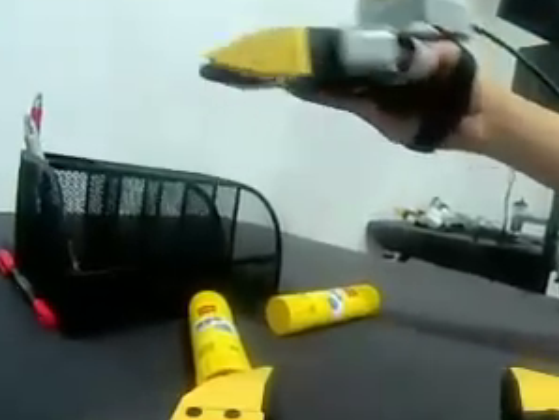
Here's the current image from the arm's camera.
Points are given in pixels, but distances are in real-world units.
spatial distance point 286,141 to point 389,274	52 cm
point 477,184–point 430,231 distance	126 cm
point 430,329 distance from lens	34 cm
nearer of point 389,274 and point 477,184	point 389,274
